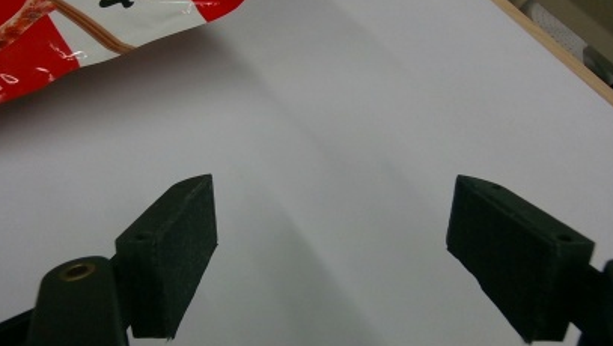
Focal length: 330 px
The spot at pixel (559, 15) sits 43.7 inches from the camera.
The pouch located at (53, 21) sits 6.1 inches from the camera.
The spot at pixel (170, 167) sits 6.0 inches from the camera.
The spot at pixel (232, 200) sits 6.1 inches from the camera.
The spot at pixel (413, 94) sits 9.1 inches from the camera.
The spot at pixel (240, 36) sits 8.2 inches from the camera.
